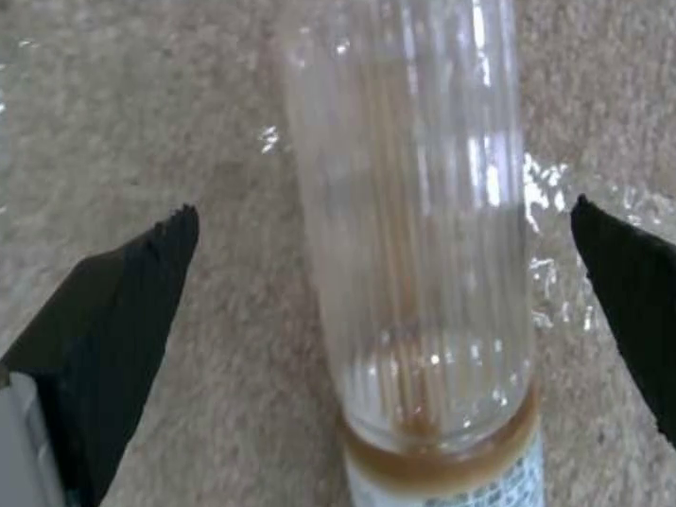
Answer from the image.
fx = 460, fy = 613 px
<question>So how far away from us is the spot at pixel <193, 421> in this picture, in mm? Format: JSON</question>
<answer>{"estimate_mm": 144}</answer>
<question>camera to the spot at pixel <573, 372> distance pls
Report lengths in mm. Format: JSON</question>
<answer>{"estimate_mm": 162}</answer>
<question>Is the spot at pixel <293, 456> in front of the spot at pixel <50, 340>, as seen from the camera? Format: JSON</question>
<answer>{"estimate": false}</answer>
